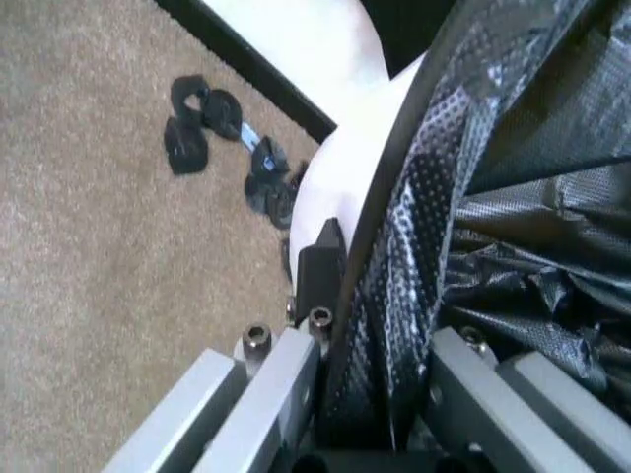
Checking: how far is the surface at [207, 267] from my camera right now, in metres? The depth is 0.462 metres.
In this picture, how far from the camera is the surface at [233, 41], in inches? Its depth is about 19.0 inches.
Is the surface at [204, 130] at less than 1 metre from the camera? yep
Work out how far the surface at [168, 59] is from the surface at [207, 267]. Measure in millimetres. approx 234 millimetres
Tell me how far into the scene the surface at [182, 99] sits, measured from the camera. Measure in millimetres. The camera is 468 millimetres from the surface at [182, 99].
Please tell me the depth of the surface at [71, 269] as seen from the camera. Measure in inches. Looks like 14.2 inches.
